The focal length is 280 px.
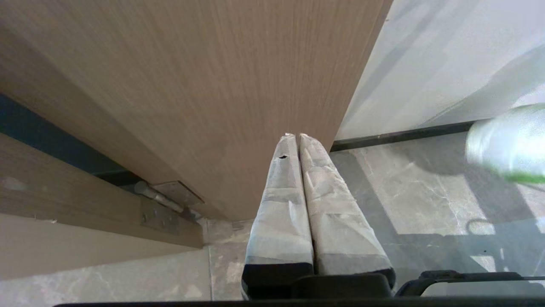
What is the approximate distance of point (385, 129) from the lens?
2.349ft

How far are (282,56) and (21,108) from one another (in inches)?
7.93

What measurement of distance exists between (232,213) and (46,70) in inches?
19.13

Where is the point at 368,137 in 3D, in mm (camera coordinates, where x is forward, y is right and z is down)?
(747, 257, -51)

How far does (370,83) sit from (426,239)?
42.6cm

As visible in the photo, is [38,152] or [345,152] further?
[345,152]

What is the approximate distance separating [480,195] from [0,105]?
2.944ft

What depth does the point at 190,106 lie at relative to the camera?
0.203m

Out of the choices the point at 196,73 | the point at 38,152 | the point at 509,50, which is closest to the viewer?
the point at 196,73

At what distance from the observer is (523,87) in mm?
599

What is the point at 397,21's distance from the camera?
0.364 metres

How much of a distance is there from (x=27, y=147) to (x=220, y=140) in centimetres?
15.0

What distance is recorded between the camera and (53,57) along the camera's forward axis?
14.4 cm

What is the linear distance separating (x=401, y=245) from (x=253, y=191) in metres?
0.427

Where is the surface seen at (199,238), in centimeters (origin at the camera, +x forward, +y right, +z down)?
(64.5, -17.3, 19.2)

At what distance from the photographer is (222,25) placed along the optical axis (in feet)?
0.451

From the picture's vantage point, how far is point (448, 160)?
746 mm

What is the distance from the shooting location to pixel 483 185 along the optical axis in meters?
0.717

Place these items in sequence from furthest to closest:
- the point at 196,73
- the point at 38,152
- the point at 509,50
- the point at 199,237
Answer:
1. the point at 199,237
2. the point at 509,50
3. the point at 38,152
4. the point at 196,73

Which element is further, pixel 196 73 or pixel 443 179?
pixel 443 179

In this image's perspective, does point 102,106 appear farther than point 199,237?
No

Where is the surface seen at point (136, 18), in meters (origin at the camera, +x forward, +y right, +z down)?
(0.127, -0.064, -0.064)

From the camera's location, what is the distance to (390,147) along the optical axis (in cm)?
76.5
